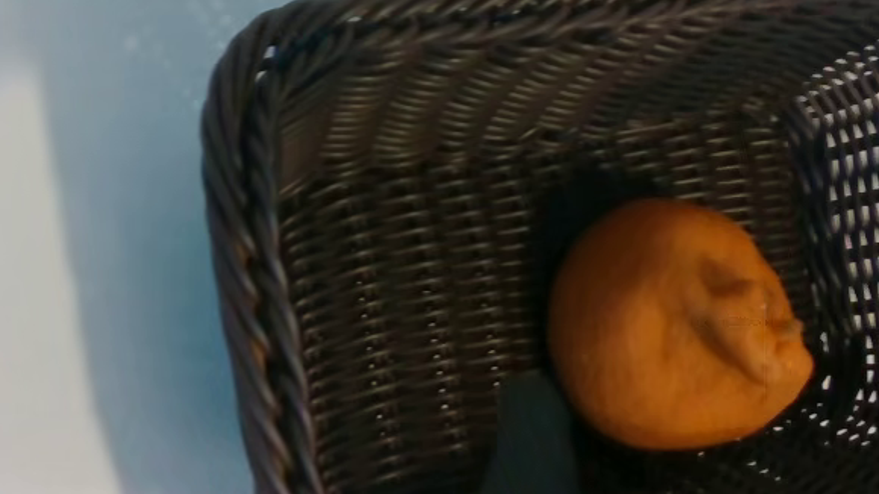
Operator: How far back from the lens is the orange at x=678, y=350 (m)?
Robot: 0.204 m.
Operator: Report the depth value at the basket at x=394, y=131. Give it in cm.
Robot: 20.3 cm.
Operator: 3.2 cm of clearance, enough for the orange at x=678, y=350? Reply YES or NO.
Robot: NO.
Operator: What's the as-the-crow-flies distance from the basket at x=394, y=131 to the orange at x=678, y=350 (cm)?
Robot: 9.3 cm.
